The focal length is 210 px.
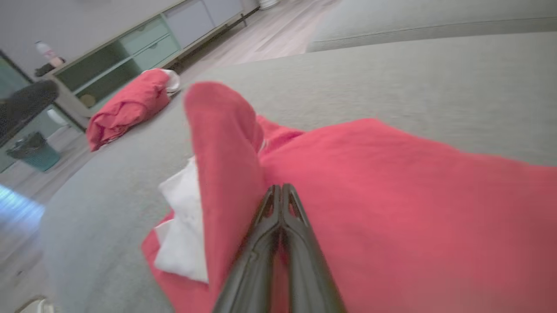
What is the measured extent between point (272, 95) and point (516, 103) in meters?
0.219

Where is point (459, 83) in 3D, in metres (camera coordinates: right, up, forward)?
(0.147, 0.074, 0.168)

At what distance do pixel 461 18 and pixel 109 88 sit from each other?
2301 mm

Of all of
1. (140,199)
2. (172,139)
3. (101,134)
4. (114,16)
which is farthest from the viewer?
(114,16)

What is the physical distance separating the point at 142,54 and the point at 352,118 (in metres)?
2.249

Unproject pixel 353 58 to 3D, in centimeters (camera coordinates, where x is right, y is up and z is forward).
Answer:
(9.6, 14.6, 26.9)

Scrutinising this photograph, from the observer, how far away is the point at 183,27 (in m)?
2.022

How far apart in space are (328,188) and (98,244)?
9.59 inches

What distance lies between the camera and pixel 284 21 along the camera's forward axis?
7.086 feet

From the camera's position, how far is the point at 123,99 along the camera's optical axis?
0.360 metres

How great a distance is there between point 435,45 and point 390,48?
0.048 m

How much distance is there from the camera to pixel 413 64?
211 mm

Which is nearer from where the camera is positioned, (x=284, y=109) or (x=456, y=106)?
(x=456, y=106)

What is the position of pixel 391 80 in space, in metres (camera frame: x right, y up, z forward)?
(0.108, 0.090, 0.202)

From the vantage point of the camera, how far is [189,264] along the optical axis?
12.3cm

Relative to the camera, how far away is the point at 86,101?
1659 millimetres

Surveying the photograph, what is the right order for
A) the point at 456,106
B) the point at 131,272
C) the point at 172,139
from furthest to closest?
the point at 172,139 → the point at 131,272 → the point at 456,106

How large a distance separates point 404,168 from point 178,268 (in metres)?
0.143

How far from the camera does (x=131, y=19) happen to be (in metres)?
1.787

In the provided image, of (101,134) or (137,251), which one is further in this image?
(101,134)

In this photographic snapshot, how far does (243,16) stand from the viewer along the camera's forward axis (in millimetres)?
2623

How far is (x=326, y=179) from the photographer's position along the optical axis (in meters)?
0.124

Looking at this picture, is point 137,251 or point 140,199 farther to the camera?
point 140,199
